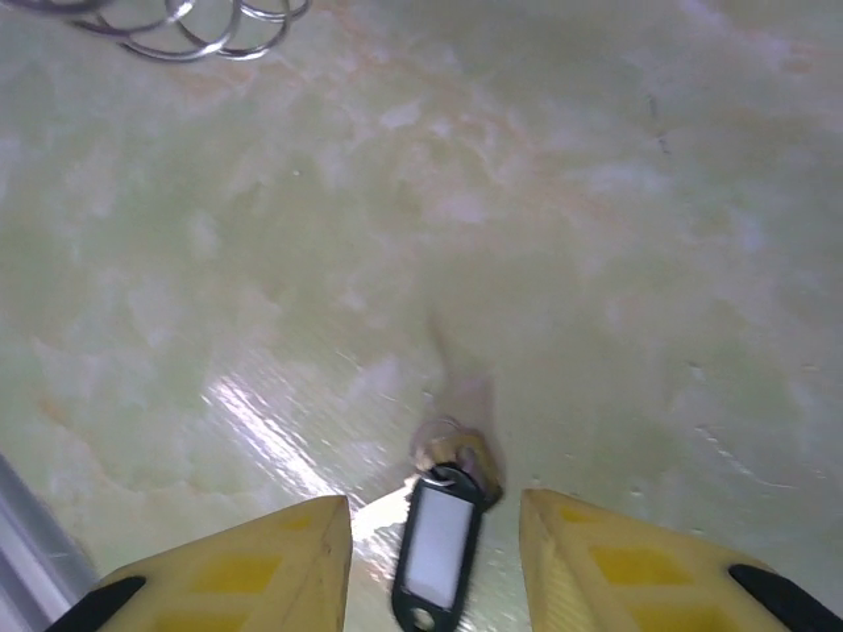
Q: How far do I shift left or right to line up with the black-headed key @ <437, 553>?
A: Roughly 2 millimeters to the right for the black-headed key @ <437, 553>.
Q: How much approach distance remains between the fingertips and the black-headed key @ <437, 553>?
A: 33 millimeters in the pointing direction.
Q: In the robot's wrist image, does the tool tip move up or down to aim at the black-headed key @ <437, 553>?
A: The gripper should go down.
